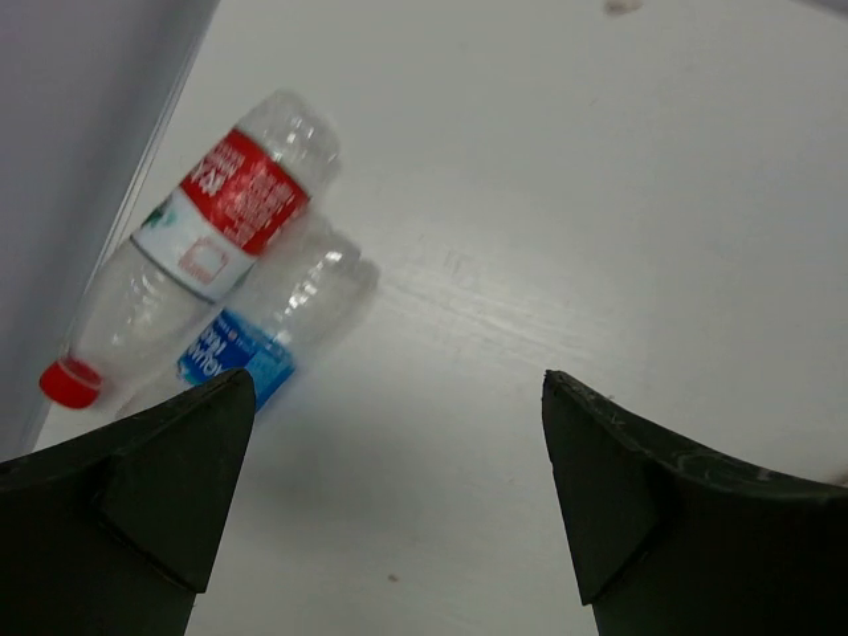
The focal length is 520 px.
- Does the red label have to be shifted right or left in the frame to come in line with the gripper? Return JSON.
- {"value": "right"}
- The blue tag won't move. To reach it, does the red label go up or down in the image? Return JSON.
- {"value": "down"}
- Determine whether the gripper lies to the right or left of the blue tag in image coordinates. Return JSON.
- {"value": "right"}
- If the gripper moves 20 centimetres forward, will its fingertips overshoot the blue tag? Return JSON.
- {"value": true}
